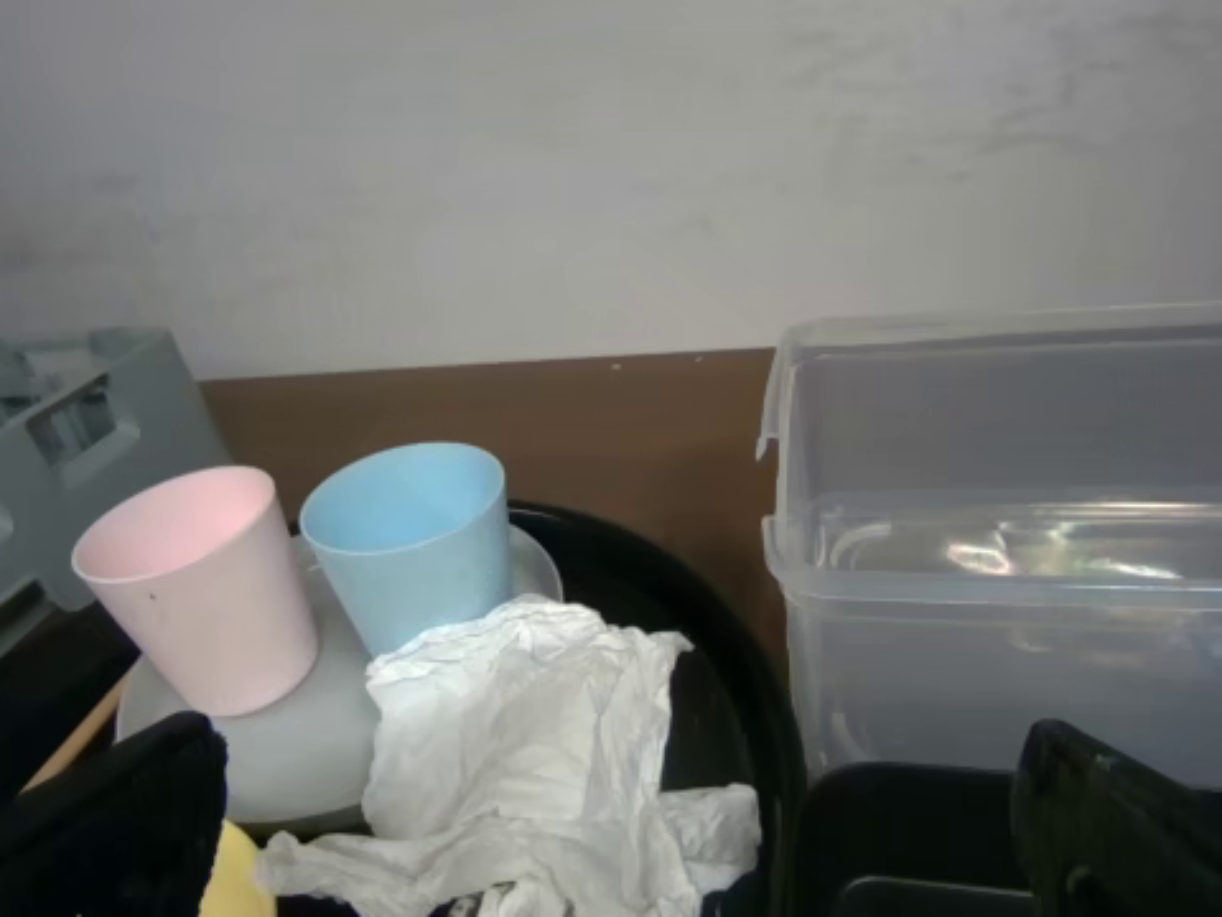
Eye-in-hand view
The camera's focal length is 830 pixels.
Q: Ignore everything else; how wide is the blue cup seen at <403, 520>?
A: Somewhere near 70mm.
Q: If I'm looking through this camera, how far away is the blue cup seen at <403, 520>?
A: I'd say 345mm.
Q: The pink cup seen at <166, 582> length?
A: I'd put the pink cup seen at <166, 582> at 102mm.
